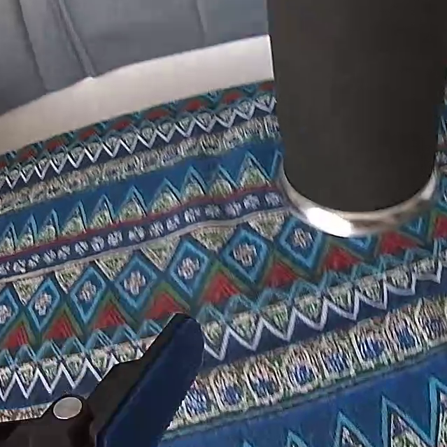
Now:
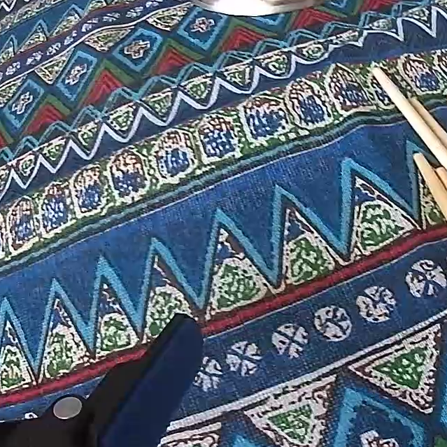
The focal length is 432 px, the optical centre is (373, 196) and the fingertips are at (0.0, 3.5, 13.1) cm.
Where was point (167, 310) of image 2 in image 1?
out of view
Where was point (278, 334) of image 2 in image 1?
out of view
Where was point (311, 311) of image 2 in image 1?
out of view
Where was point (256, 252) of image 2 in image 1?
[371, 445]
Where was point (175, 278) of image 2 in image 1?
out of view
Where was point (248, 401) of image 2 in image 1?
out of view
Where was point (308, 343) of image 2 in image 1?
out of view
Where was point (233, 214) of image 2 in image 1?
[352, 417]
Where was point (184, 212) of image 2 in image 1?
[313, 413]
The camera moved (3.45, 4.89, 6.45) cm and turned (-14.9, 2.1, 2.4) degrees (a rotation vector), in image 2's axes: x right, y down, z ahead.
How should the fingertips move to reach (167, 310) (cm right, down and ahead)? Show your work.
Match in image 1: out of view, so can't triangulate
Depth ≈ 12.5 cm
Right of the camera ≈ -6.7 cm
Down from the camera ≈ 3.7 cm
From the fingertips = (right, down, depth) - fingertips = (-6.7, 3.7, 12.5) - (0.0, 3.5, 13.1) = (-6.7, 0.2, -0.6) cm
If I closed now, would that point be between the fingertips? no
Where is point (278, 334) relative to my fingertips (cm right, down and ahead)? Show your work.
Match in image 1: out of view, so can't triangulate
Depth ≈ 12.3 cm
Right of the camera ≈ -2.8 cm
Down from the camera ≈ 4.1 cm
From the fingertips = (right, down, depth) - fingertips = (-2.8, 4.1, 12.3) - (0.0, 3.5, 13.1) = (-2.8, 0.6, -0.8) cm
If I closed now, would that point be between the fingertips? maybe
